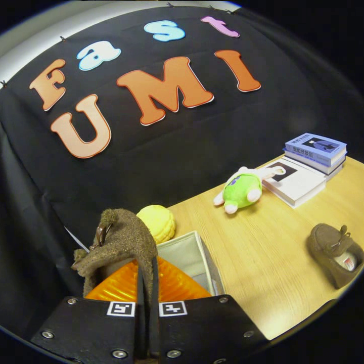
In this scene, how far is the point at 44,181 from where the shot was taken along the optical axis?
67.8 cm

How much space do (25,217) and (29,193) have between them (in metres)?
0.148

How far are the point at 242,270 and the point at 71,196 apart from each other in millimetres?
883

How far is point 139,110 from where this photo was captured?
639 mm

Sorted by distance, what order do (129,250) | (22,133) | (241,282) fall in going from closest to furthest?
(129,250)
(241,282)
(22,133)

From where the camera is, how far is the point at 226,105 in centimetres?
66.3

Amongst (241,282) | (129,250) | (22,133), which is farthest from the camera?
(22,133)

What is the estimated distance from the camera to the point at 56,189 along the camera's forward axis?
0.716m

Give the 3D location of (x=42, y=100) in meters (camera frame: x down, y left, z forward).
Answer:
(-0.522, 0.696, 0.537)

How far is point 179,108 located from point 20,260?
1.079 m

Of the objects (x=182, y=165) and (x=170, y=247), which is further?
(x=182, y=165)

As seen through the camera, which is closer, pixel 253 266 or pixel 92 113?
pixel 253 266

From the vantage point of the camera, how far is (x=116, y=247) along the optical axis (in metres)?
0.126

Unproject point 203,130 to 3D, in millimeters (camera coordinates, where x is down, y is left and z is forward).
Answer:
(-259, -105, 703)

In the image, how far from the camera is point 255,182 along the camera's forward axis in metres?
0.449

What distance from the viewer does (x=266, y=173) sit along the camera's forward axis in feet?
1.524

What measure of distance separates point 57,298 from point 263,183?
3.644ft

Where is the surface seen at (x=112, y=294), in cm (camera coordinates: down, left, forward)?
(7.9, 3.8, 7.2)

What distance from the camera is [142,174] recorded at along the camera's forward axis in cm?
75.4

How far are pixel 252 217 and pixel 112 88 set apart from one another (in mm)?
792

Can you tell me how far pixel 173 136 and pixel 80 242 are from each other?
0.904 metres

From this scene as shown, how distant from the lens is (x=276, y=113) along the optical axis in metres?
0.689

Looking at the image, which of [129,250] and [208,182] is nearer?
[129,250]
